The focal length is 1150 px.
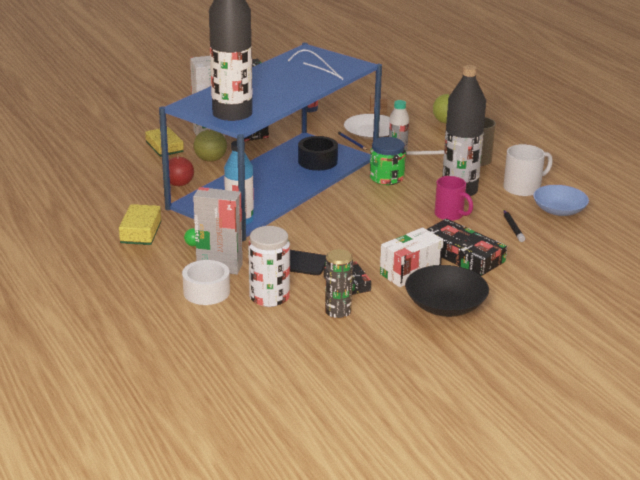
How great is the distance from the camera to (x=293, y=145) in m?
2.931

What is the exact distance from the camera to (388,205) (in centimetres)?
268.2

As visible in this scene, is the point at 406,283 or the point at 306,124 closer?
the point at 406,283

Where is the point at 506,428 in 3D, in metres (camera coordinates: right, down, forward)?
(0.324, 0.327, 1.989)

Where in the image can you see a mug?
(451, 198)

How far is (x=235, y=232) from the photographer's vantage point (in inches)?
92.83

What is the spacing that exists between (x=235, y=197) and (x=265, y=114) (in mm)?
258

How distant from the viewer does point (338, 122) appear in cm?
308.1

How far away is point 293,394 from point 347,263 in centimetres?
29.3

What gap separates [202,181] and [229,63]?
1.459ft

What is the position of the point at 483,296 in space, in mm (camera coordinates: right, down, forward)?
(327, 113, 2293)

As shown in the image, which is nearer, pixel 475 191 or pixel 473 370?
pixel 473 370

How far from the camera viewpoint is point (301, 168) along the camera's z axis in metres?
2.819

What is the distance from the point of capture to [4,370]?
83.13 inches

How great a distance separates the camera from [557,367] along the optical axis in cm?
214.4

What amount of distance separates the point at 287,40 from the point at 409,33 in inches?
15.66

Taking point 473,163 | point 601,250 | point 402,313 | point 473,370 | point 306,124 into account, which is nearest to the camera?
point 473,370

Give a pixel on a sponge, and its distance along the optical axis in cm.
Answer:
(155, 141), 289.4 cm

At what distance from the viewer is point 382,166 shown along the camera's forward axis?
2741 millimetres
